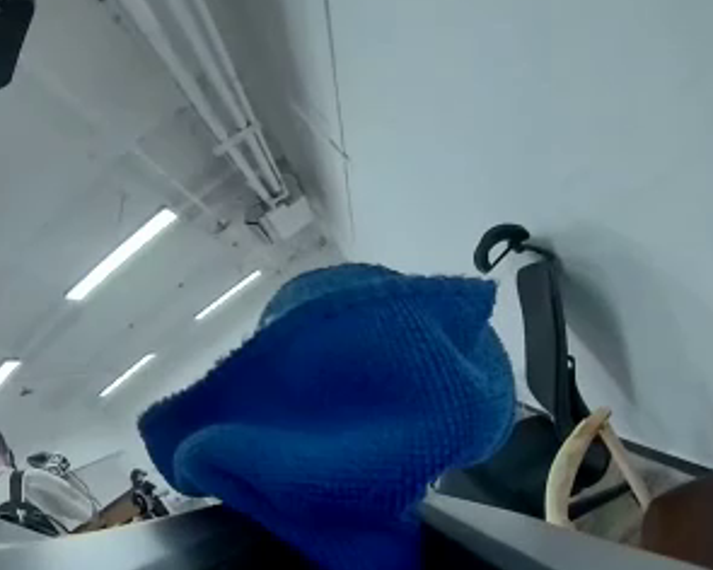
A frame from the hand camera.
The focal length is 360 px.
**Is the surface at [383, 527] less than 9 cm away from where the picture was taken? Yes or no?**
yes

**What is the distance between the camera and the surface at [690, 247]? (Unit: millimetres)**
around 597 mm

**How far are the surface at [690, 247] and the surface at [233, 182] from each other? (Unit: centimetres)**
around 410.1 cm

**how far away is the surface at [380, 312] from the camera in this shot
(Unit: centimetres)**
around 7.8 cm

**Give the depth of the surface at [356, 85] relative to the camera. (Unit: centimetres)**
around 156.5 cm

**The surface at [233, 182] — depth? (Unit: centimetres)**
around 397.7 cm

